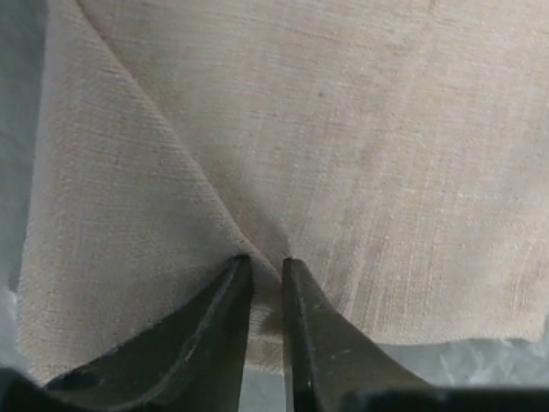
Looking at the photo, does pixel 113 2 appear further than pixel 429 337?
No

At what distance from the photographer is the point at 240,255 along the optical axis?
143mm

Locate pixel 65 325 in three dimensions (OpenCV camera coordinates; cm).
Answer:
(-4.7, 2.7, 13.6)

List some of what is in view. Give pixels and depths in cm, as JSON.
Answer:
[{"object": "cloth", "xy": [268, 266], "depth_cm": 14.9}]

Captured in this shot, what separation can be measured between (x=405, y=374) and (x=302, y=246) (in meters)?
0.07

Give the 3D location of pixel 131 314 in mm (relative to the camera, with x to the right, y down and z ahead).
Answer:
(-33, 25, 139)

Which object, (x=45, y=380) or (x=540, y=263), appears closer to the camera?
(x=45, y=380)

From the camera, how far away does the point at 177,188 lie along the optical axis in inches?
5.22

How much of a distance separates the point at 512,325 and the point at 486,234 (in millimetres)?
38

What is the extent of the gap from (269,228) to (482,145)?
6.2 cm

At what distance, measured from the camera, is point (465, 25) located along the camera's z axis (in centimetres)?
14.5

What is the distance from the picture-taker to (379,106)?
14.6 centimetres

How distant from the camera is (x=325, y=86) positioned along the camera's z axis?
0.14 metres

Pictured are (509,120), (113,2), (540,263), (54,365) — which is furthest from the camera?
(540,263)

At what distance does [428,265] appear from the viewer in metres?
0.17

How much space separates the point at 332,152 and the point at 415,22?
36mm

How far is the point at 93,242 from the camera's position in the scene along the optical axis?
130 mm

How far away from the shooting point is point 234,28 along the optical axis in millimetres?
127
